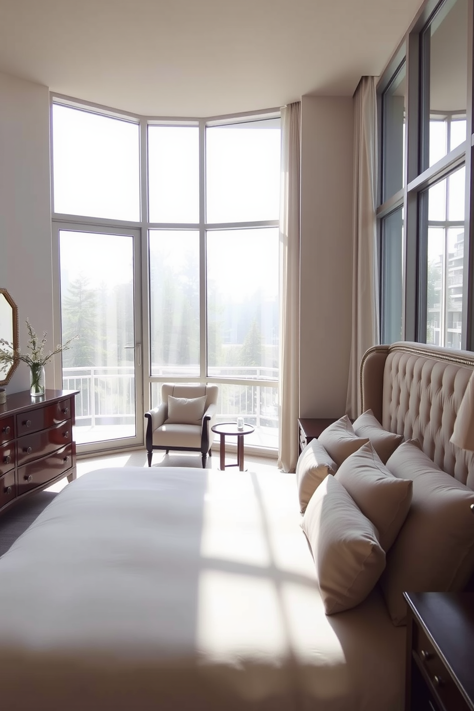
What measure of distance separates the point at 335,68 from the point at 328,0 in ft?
3.03

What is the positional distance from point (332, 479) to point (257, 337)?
3.49m

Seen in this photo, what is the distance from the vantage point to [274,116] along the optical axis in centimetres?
518

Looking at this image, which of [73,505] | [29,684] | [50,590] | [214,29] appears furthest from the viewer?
[214,29]

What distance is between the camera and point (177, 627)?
1467 millimetres

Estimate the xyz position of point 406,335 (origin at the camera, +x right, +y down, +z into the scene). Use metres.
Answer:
(1.18, -0.14, 3.38)

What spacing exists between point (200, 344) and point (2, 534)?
2883 millimetres

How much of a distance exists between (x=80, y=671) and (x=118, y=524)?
80 cm

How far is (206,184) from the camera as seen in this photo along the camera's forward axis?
5.55 meters

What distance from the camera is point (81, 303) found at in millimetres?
5250

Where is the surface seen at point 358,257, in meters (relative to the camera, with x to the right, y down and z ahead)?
(1.10, -0.89, 4.39)

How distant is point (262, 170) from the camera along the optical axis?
17.5 feet

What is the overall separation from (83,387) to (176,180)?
257cm

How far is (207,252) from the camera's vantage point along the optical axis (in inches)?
221

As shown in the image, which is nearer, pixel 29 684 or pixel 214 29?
pixel 29 684

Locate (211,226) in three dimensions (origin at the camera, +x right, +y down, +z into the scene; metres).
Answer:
(-0.29, -1.47, 5.51)

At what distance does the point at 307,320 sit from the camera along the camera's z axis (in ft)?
15.3

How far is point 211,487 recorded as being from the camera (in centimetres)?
263

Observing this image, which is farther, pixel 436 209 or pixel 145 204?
pixel 145 204

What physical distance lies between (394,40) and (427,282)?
1914mm

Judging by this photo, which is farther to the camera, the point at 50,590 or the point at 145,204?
the point at 145,204

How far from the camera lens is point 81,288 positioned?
17.2 ft

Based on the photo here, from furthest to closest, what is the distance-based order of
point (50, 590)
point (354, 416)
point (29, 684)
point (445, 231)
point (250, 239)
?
point (250, 239) → point (354, 416) → point (445, 231) → point (50, 590) → point (29, 684)
